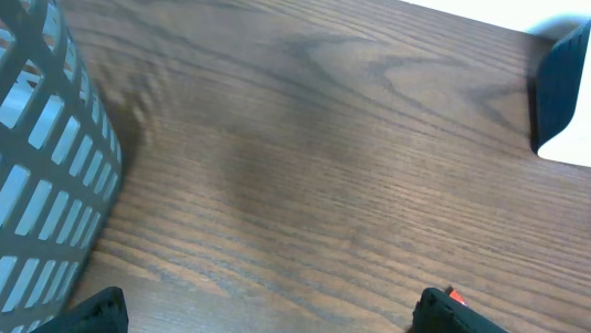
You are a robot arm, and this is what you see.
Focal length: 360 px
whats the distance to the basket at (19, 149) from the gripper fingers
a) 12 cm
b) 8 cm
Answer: a
